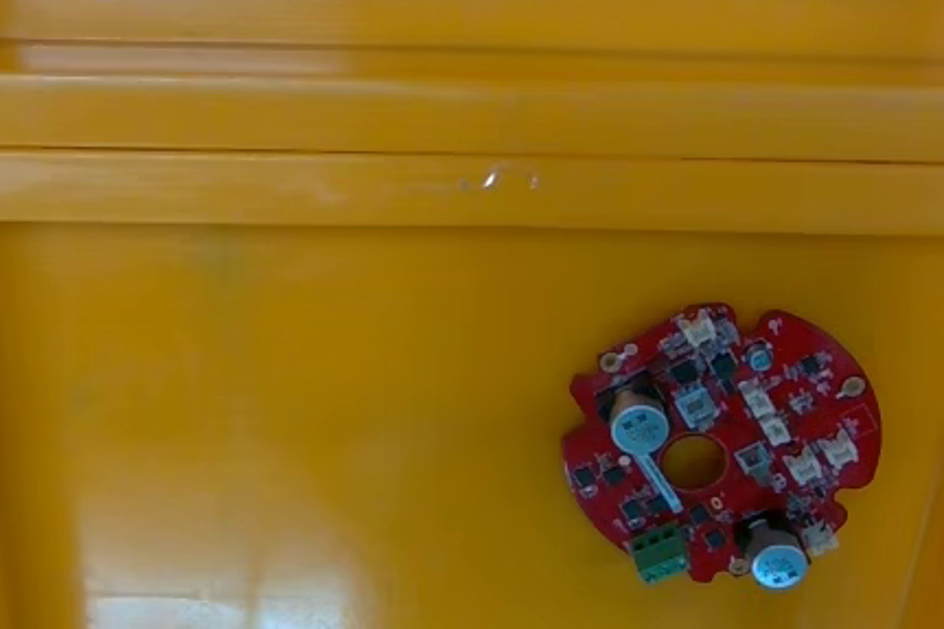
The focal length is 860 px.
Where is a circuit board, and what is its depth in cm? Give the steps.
Position in the image: (789, 419)
Opposite edges: (569, 474), (876, 403)
Apparent size = √((876 − 569)² + (474 − 403)²) = 315 px
Real size ≈ 9.1 cm
Depth = focal length × real size / apparent size = 860 × 9.1 / 315 = 24.8 cm
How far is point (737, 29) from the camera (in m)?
0.23
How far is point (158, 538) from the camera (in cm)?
27.9
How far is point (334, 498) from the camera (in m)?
0.27
